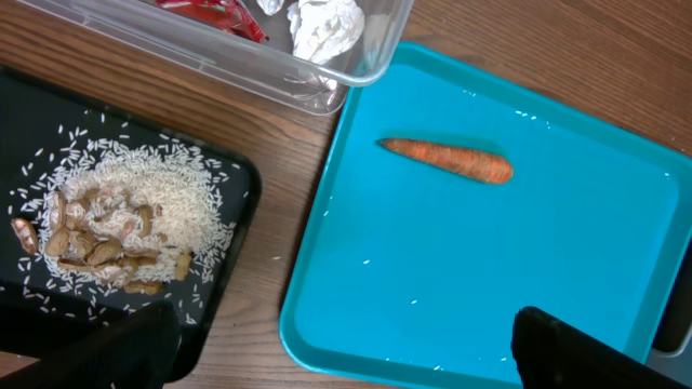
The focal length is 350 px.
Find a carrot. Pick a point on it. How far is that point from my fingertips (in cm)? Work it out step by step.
Where the fingertips would meet: at (342, 319), depth ≈ 9.5 cm
Carrot: at (479, 165), depth ≈ 31.1 cm
Forward = object depth − fingertip depth = 31.1 − 9.5 = 21.6 cm
Right of the fingertips ≈ 11.9 cm
Down from the fingertips ≈ -6.0 cm
Total distance = √(forward² + right² + down²) = √(21.6² + 11.9² + (-6.0)²) = 25.4 cm
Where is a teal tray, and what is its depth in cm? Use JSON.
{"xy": [438, 250], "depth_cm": 33.9}
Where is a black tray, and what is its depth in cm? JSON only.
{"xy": [41, 107], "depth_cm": 25.6}
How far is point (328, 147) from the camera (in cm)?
30.7
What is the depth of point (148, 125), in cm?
27.3
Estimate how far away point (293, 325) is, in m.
0.316
